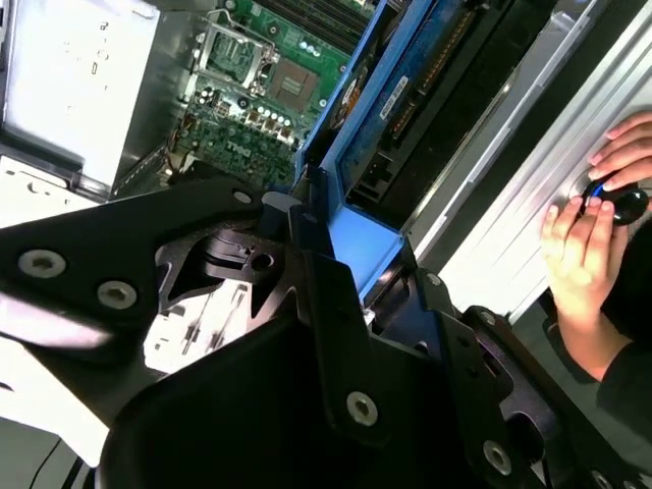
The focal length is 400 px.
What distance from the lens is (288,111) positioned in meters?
0.415

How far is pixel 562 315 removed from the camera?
568 millimetres

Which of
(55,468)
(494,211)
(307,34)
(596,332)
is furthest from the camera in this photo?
(55,468)

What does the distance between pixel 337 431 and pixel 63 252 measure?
0.054 metres

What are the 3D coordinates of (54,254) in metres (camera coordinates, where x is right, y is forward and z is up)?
(-0.045, 0.067, -0.002)

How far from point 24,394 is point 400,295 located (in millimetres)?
97

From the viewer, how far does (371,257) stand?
0.138 metres

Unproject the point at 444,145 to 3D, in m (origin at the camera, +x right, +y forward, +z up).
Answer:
(0.039, 0.129, 0.031)

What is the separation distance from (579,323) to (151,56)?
59.5 centimetres

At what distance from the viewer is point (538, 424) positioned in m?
0.095

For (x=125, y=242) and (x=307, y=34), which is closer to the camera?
(x=125, y=242)

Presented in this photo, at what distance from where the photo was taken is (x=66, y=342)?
0.204 ft

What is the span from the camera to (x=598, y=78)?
1.403ft

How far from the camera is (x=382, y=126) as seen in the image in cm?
13.3

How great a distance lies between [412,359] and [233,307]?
0.472 m

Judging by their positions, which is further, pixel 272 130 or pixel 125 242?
pixel 272 130

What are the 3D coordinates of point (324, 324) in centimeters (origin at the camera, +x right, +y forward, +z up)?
(0.0, 7.8, -1.6)

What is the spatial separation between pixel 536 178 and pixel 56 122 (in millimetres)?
486

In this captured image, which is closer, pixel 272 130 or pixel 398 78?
pixel 398 78

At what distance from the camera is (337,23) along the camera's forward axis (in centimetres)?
37.3

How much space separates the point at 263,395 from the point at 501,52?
114mm

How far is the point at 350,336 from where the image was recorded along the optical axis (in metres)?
0.079

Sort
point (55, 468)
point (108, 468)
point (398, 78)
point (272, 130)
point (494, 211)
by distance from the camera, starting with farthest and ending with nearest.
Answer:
point (55, 468), point (494, 211), point (272, 130), point (398, 78), point (108, 468)
